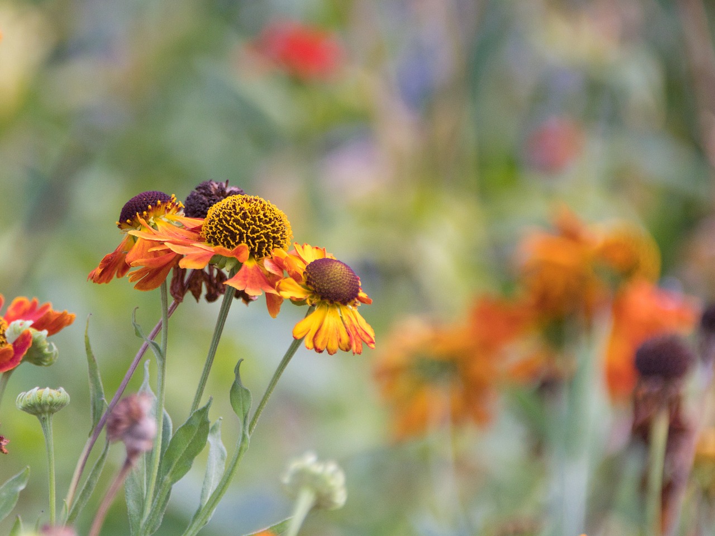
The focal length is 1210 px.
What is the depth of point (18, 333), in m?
0.26
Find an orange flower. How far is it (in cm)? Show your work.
Location: (224, 245)
Edges: (130, 233), (289, 243)
Span in the image = √((289 - 130)² + (243 - 233)²) = 159 px
Physical span ≈ 3.7 cm
Distance = focal length · physical span / span in the image = 1210 · 3.7 / 159 = 28.2 cm
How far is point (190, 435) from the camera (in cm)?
25.9
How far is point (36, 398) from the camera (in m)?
0.25
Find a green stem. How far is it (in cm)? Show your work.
Location: (160, 400)
Edges: (142, 522), (166, 282)
Span in the image = √((166 - 142)² + (522 - 282)²) = 241 px
Physical span ≈ 5.1 cm
Distance = focal length · physical span / span in the image = 1210 · 5.1 / 241 = 25.6 cm
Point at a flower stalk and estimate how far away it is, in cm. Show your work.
Location: (214, 344)
Edges: (193, 412), (236, 269)
Span in the image = √((236 - 193)² + (412 - 269)²) = 149 px
Physical span ≈ 3.2 cm
Distance = focal length · physical span / span in the image = 1210 · 3.2 / 149 = 26.0 cm
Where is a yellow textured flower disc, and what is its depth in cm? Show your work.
Location: (247, 224)
Edges: (206, 218), (292, 233)
Span in the image = √((292 - 206)² + (233 - 218)²) = 87 px
Physical span ≈ 2.1 cm
Distance = focal length · physical span / span in the image = 1210 · 2.1 / 87 = 29.2 cm
